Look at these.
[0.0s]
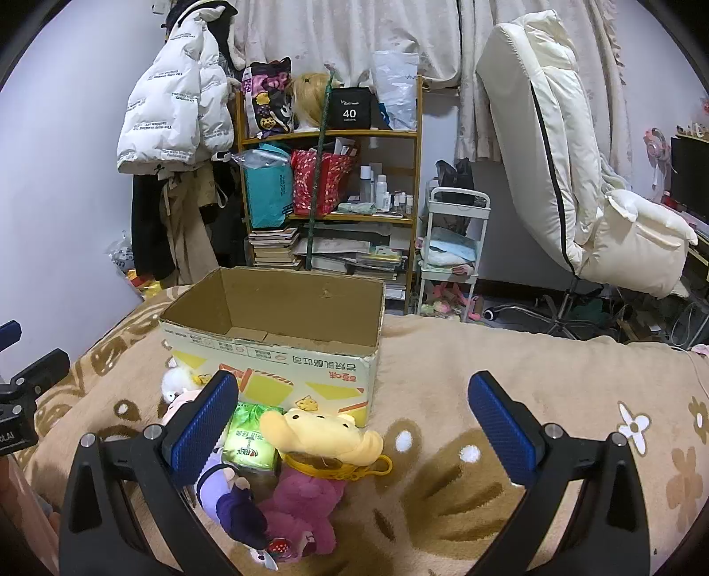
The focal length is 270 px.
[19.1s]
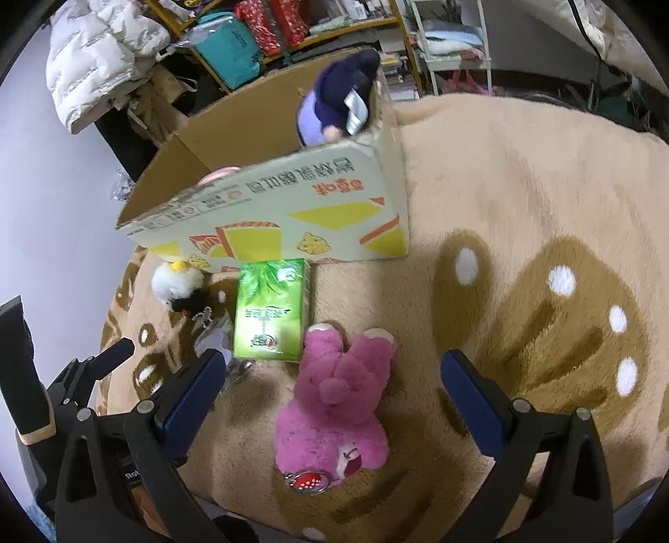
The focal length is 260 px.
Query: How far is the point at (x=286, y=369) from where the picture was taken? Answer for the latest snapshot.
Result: 19 cm
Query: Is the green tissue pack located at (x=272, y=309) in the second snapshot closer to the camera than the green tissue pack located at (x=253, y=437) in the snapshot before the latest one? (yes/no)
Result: Yes
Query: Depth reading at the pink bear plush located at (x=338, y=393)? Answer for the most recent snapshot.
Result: 13 cm
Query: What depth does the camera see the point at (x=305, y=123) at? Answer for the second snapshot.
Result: 15 cm
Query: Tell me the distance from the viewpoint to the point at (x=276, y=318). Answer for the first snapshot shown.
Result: 40 cm
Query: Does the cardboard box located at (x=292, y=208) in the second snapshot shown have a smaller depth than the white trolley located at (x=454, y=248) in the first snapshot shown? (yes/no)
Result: Yes
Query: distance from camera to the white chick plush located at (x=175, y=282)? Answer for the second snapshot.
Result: 22 cm
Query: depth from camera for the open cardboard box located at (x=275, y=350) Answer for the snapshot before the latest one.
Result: 23 cm
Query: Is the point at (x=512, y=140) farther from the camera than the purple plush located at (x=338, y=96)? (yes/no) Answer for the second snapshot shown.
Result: Yes
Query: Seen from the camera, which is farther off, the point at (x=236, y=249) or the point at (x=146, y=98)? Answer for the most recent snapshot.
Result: The point at (x=146, y=98)
